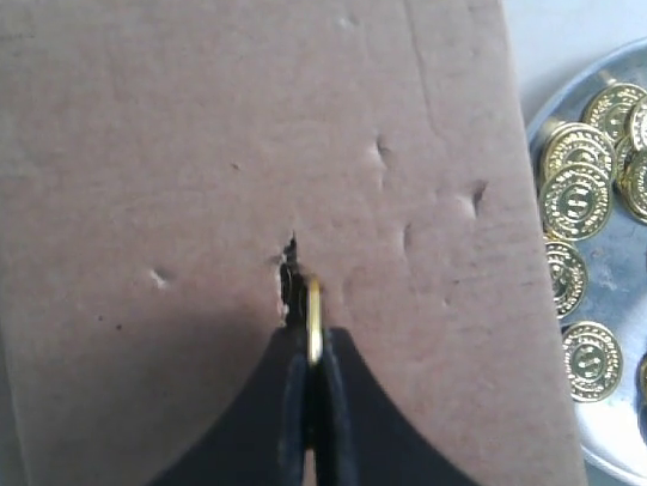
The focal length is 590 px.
1. I want to know how far the plate seen at (636, 278) is from the box seen at (171, 169). Measure in centimetres. Leave out the unit.
21.9
2. i need the depth for the box seen at (171, 169)
Measure in centimetres. Leave out the unit.
13.8
3. Can you tell how far the plate seen at (636, 278) is from the camera? Measure in centimetres. Leave out the unit.
26.7
4. What's the depth to the surface at (105, 299)? Measure in centimetres. Leave out the unit.
13.7
5. Please estimate how far the surface at (266, 64) lies from the surface at (434, 206). Measure in centimetres. Leave out the unit.
5.5
6. How far is the surface at (105, 299) to the surface at (59, 459)? Measure in centimetres. Leave out the unit.
3.7
7. So how far away from us is the surface at (151, 204) in this picture? Measure in centimetres. Leave out the unit.
13.8
